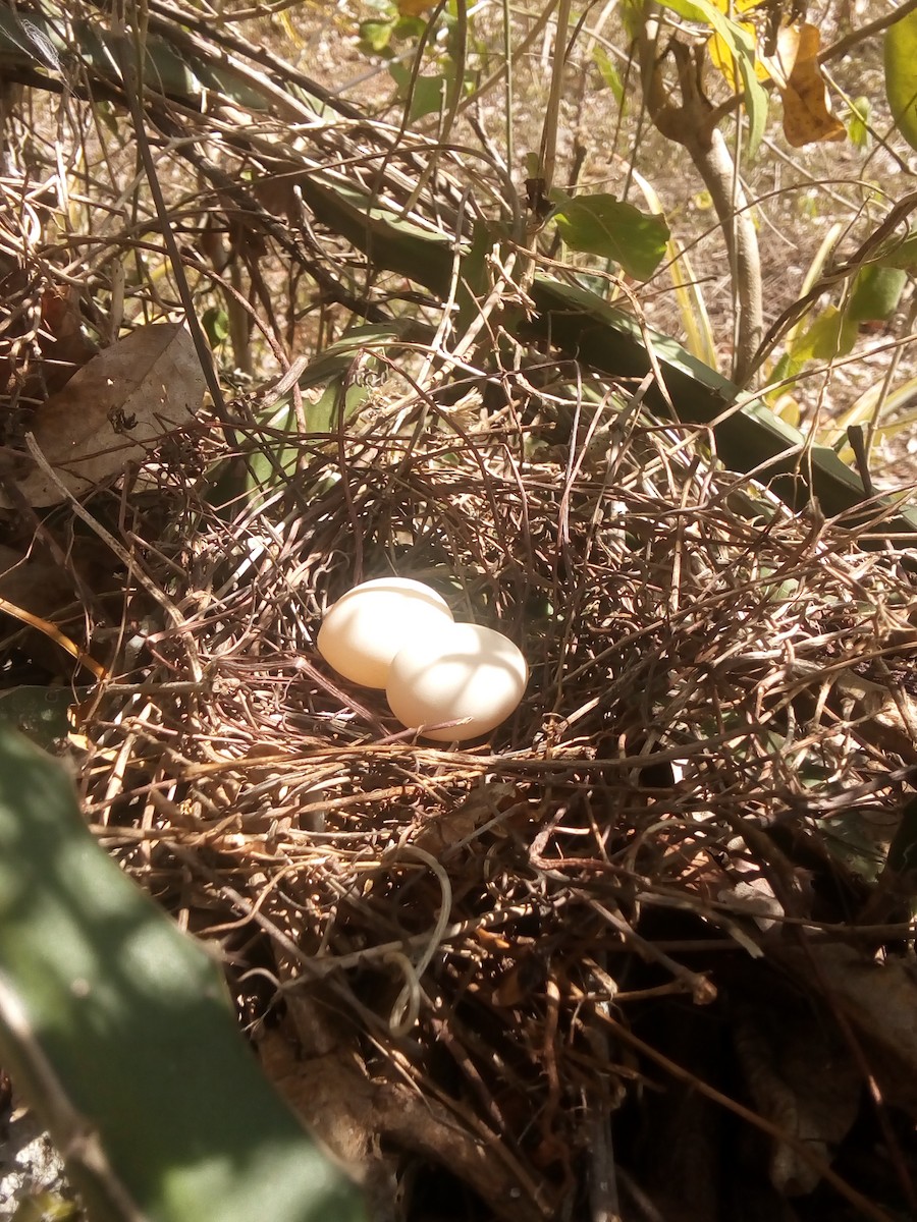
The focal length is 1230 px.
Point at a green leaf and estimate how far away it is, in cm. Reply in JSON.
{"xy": [613, 232], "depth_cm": 35.8}
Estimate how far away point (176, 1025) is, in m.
0.188
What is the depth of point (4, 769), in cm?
19.9
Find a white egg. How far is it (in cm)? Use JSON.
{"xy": [456, 680], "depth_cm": 29.5}
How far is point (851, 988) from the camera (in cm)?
24.0
